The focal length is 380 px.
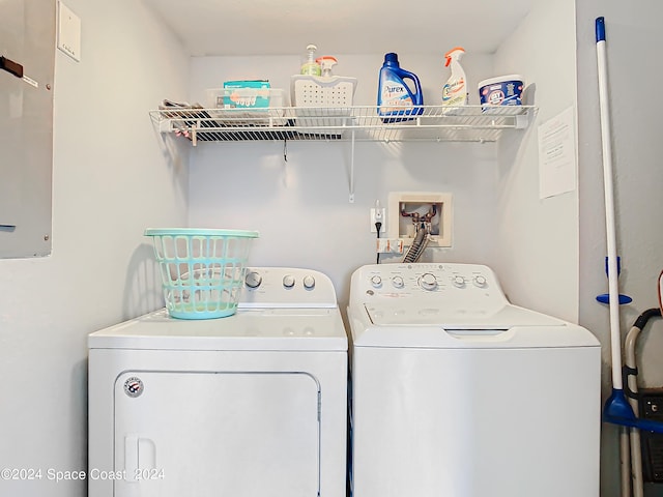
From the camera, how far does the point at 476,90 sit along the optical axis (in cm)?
183

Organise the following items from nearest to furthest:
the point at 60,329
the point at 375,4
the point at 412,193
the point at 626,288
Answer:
the point at 60,329
the point at 626,288
the point at 375,4
the point at 412,193

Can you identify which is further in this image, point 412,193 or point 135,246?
point 412,193

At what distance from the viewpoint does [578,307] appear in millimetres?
1198

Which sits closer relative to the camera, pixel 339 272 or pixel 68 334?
pixel 68 334

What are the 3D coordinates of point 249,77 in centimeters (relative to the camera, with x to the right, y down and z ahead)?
(-41, -85, 188)

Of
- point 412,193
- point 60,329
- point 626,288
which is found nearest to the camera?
point 60,329

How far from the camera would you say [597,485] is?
1029 millimetres

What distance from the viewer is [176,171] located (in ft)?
5.70

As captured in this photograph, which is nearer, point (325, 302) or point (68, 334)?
point (68, 334)

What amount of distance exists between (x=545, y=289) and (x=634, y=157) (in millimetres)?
509

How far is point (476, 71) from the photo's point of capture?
184 cm

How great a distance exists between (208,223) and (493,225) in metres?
1.41

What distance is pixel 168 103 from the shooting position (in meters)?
1.48

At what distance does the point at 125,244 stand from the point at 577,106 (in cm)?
158

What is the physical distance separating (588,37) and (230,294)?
1.47 m

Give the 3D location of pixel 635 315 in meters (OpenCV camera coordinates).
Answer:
(0.97, 0.21, 1.20)

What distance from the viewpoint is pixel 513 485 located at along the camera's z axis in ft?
3.34

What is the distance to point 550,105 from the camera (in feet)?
4.44

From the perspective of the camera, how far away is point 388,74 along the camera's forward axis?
1.54m

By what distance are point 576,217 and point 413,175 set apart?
2.60 feet

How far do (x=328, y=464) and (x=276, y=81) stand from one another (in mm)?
1668

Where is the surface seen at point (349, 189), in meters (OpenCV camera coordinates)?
(0.09, -0.29, 1.86)
